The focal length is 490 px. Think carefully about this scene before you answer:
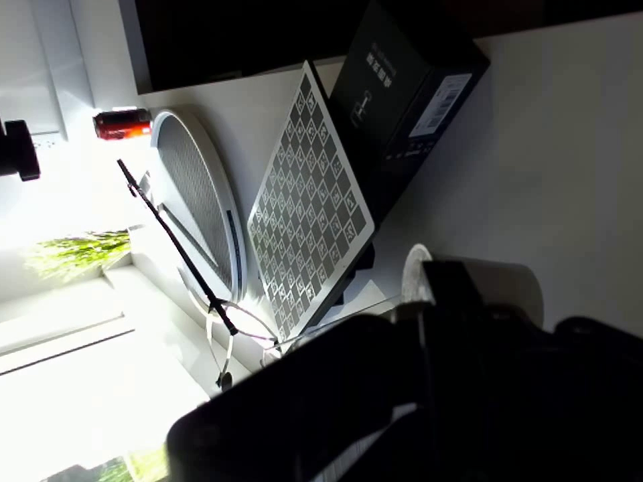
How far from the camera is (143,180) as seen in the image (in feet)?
4.574

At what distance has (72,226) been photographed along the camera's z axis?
2012 mm

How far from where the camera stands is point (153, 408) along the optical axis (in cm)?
155.4

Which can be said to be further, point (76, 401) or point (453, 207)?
point (76, 401)

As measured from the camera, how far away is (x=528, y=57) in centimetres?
35.8

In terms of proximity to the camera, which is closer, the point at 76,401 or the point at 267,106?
the point at 267,106

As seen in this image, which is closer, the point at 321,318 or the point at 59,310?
the point at 321,318

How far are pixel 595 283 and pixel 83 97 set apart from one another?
1989 millimetres

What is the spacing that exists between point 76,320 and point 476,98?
5.786 ft

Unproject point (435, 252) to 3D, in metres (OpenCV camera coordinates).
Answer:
(0.117, 0.012, 0.499)

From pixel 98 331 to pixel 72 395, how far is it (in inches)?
10.74

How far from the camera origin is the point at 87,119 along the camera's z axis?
76.32 inches

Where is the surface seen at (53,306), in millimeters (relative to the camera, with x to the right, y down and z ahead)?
(-1003, 248, 1914)

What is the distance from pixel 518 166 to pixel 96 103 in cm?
184.2

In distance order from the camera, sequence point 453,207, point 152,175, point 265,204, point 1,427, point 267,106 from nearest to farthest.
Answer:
1. point 453,207
2. point 265,204
3. point 267,106
4. point 152,175
5. point 1,427

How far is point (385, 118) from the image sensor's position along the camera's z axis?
408mm

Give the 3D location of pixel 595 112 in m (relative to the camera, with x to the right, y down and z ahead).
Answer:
(0.187, -0.088, 0.326)

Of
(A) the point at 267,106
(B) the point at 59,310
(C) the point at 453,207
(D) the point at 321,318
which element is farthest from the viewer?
(B) the point at 59,310

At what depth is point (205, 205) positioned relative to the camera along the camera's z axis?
1.005m

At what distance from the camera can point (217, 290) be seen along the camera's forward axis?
3.491 ft

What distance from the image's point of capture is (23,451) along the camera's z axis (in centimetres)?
142.0

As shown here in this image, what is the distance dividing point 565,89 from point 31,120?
6.497 ft

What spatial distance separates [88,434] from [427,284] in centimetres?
159.9
